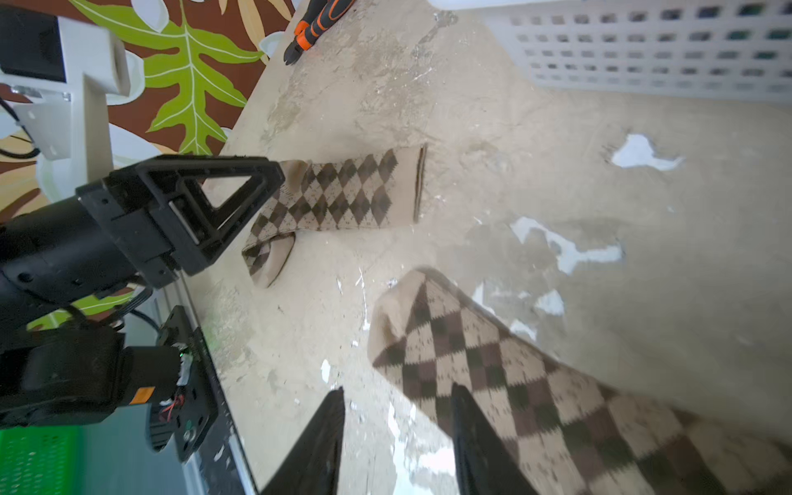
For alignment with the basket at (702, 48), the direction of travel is right.
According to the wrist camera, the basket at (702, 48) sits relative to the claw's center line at 106 mm up.
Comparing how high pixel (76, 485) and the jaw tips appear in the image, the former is lower.
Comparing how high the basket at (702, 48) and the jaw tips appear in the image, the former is higher.
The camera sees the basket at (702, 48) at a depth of 119 mm.
